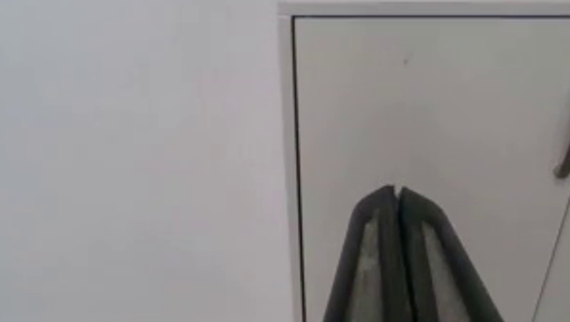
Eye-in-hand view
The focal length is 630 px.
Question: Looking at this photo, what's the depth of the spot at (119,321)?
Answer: About 961 mm.

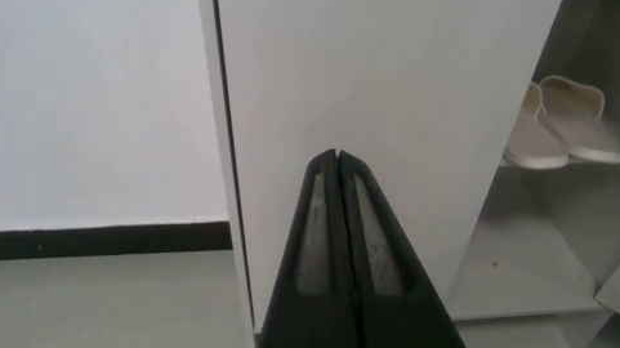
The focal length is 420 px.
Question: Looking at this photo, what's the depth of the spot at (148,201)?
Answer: About 672 mm.

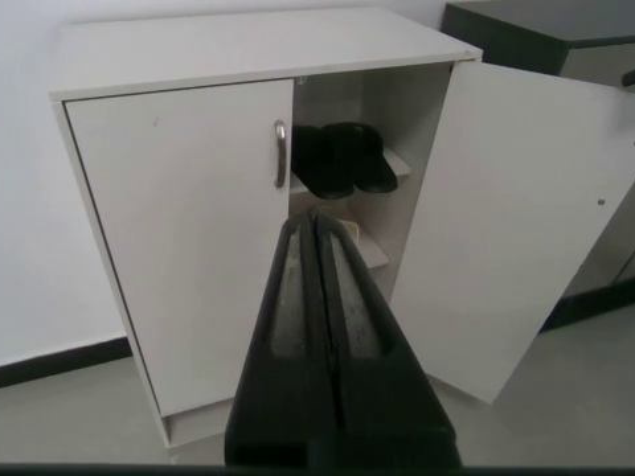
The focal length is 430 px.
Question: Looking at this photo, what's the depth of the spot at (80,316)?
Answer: About 843 mm.

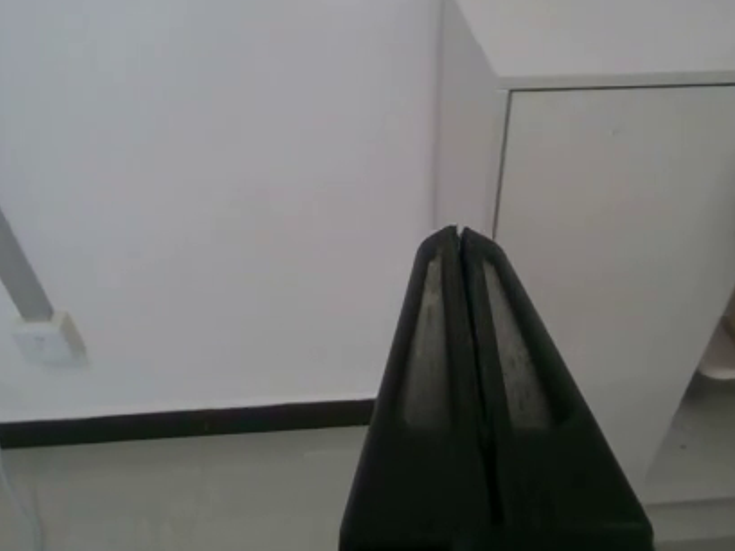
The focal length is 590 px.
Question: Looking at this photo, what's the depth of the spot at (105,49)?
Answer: About 594 mm.

